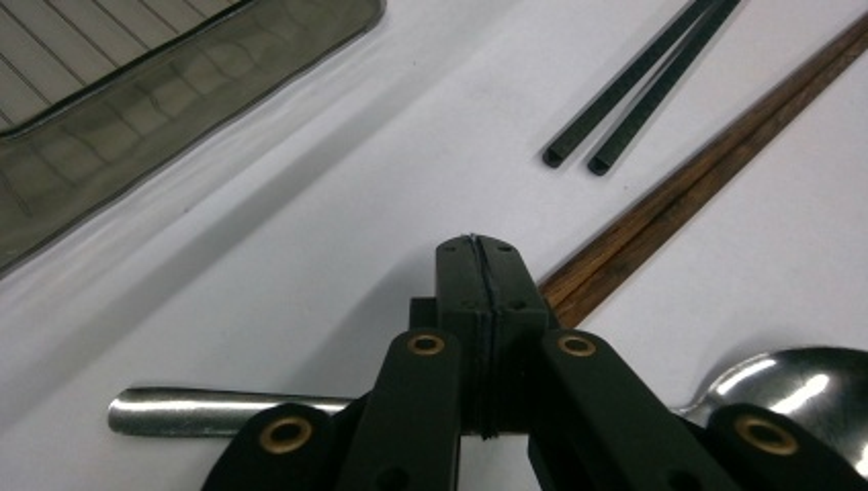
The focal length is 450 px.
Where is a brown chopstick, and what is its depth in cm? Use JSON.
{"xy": [594, 271], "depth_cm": 12.4}
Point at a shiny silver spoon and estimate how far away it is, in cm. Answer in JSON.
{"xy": [805, 383], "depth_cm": 10.6}
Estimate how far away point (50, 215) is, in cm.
11.1
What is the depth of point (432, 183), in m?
0.13
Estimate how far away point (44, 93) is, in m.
0.13
